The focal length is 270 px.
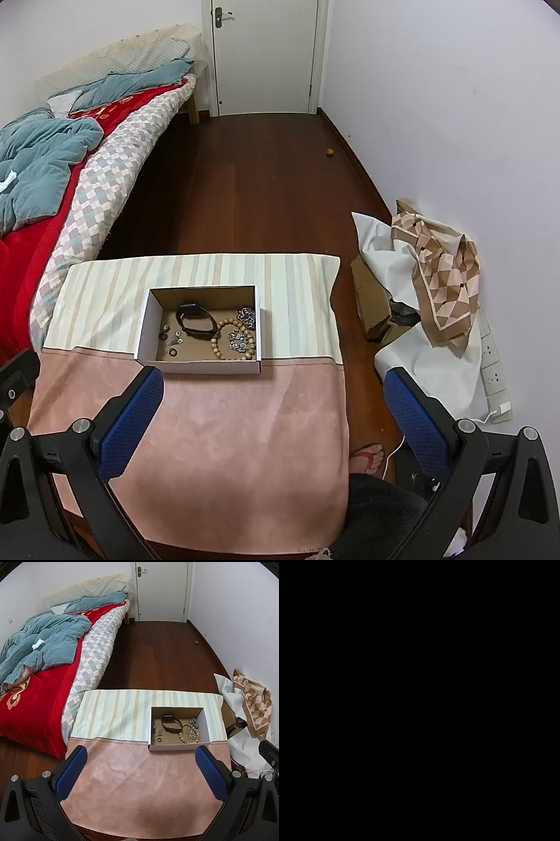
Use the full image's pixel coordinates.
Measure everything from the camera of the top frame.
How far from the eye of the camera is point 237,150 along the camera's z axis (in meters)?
1.61

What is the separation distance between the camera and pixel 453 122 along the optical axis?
617 mm

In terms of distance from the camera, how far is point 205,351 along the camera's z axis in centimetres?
40.9

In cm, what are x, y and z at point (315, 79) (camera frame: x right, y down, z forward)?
(30.7, -170.4, 176.3)

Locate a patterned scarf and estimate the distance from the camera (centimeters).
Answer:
(443, 276), 68.0 centimeters

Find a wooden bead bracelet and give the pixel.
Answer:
(232, 341)

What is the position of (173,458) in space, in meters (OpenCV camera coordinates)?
(-0.158, 0.263, 0.306)

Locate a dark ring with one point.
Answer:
(173, 352)

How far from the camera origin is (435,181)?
80.2 cm

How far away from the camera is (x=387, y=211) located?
3.988 ft

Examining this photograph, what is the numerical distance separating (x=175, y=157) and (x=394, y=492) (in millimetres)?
1920

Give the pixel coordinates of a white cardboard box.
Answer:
(197,367)

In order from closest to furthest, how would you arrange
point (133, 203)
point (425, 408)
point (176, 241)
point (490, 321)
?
point (425, 408) < point (490, 321) < point (176, 241) < point (133, 203)

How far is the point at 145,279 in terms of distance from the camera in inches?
18.54

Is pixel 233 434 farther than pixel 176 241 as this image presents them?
No

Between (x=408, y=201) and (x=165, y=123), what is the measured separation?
1.16 metres

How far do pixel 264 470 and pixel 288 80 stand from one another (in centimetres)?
243.2

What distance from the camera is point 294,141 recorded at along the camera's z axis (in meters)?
1.71

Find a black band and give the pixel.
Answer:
(196, 324)

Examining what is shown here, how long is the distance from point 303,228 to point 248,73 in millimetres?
1560

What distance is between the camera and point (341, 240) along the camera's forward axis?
1184mm

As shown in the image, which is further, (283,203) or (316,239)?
(283,203)
